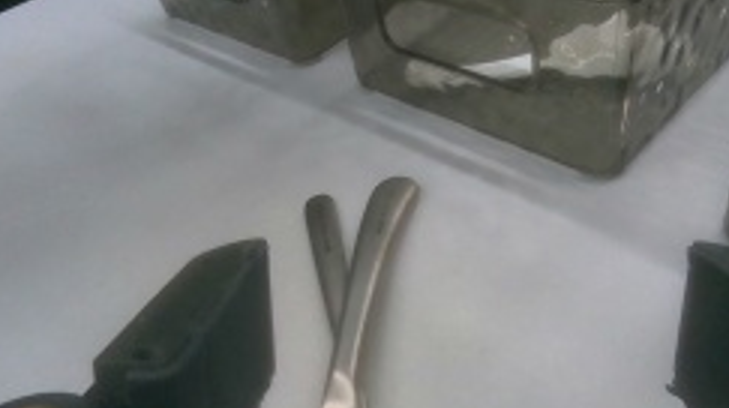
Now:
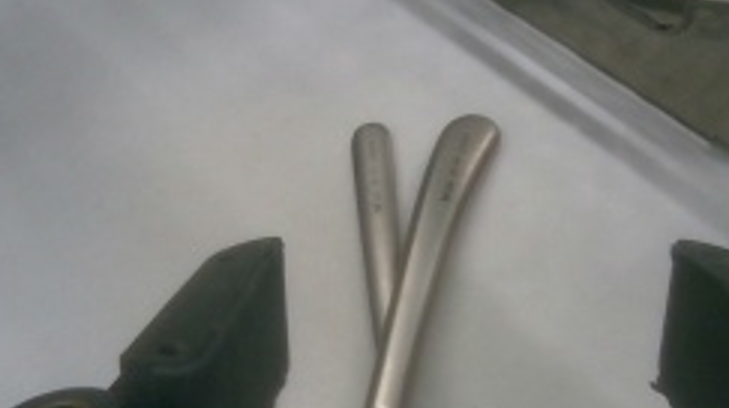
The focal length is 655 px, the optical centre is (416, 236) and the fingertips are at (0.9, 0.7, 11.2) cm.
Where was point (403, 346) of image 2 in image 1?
[355, 330]
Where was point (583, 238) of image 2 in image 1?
[491, 248]
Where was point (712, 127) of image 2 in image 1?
[579, 160]
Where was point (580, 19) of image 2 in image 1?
[471, 104]
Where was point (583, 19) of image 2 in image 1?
[473, 103]
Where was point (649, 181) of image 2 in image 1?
[537, 204]
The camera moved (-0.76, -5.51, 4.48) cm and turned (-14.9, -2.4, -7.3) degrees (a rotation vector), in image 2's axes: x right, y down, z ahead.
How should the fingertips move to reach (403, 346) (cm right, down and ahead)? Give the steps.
Match in image 1: (355, 330)
Lens distortion: small
Corrected for the turn = (355, 330) rotated by (14.9, 2.4, 7.3) degrees = (382, 152)
Parallax in y = 152 - 346 = -194 px
Pixels from centre = 152 - 236 = -84 px
Depth = (focal length * move down - pixels from centre * move ahead) / parallax = (655 * (-5.51) - (-84) * 4.48) / (-194) = (-3609.05 - (-376.32)) / (-194) = -3232.73 / (-194) = 16.7 cm
Right of the camera = (x - centre x) * depth / focal length = (403 - 416) * 16.7 / 655 = -0.3 cm
Down from the camera = (y - centre y) * depth / focal length = (346 - 236) * 16.7 / 655 = 2.8 cm
From the fingertips = (right, down, depth) - fingertips = (-0.3, 2.8, 16.7) - (0.9, 0.7, 11.2) = (-1.2, 2.1, 5.5) cm
Between the fingers? no
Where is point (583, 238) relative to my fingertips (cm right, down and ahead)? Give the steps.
Match in image 1: (491, 248)
Lens distortion: small
Corrected for the turn = (491, 248) rotated by (14.9, 2.4, 7.3) degrees = (530, 86)
Parallax in y = 86 - 238 = -152 px
Pixels from centre = 86 - 236 = -150 px
Depth = (focal length * move down - pixels from centre * move ahead) / parallax = (655 * (-5.51) - (-150) * 4.48) / (-152) = (-3609.05 - (-672)) / (-152) = -2937.05 / (-152) = 19.3 cm
Right of the camera = (x - centre x) * depth / focal length = (583 - 416) * 19.3 / 655 = 4.9 cm
Down from the camera = (y - centre y) * depth / focal length = (238 - 236) * 19.3 / 655 = 0.1 cm
From the fingertips = (right, down, depth) - fingertips = (4.9, 0.1, 19.3) - (0.9, 0.7, 11.2) = (4.0, -0.6, 8.1) cm
Between the fingers? no
